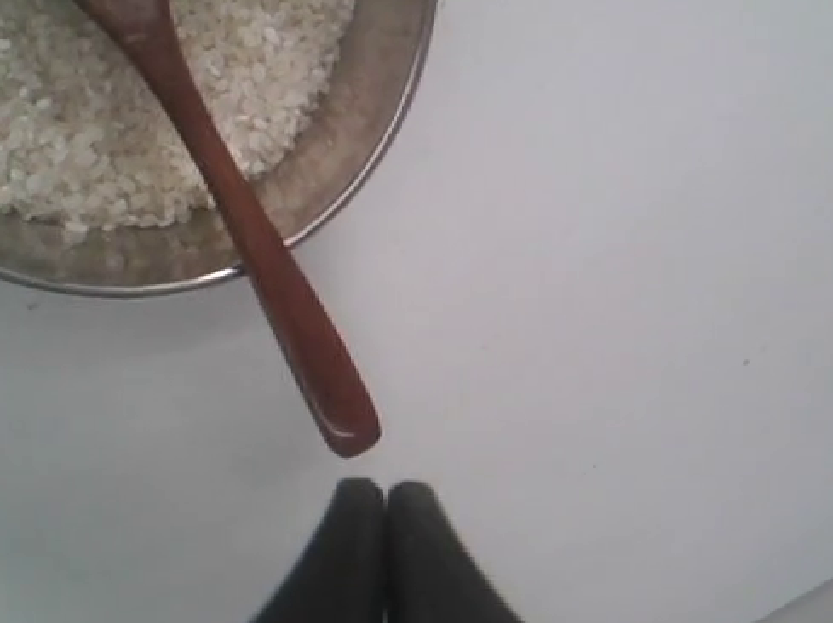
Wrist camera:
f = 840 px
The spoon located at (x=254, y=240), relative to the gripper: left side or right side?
left

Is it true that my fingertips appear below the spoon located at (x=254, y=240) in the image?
yes

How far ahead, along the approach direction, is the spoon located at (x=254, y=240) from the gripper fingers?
~8.9 cm

